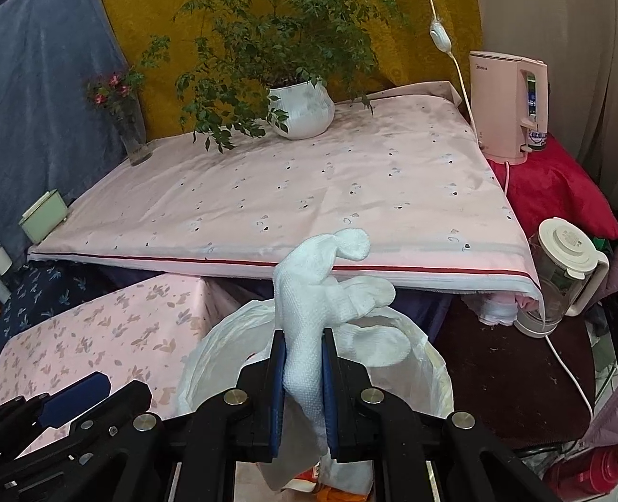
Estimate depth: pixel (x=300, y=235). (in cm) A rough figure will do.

38 centimetres or so.

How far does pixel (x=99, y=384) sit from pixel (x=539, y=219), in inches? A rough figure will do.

About 29 inches, straight-line.

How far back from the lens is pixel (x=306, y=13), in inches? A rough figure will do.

Roughly 20 inches from the viewpoint.

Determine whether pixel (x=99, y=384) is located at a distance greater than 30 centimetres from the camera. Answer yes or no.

No

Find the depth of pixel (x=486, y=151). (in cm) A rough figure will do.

54 centimetres, roughly.

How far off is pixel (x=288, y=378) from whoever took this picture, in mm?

It's roughly 101 millimetres from the lens.

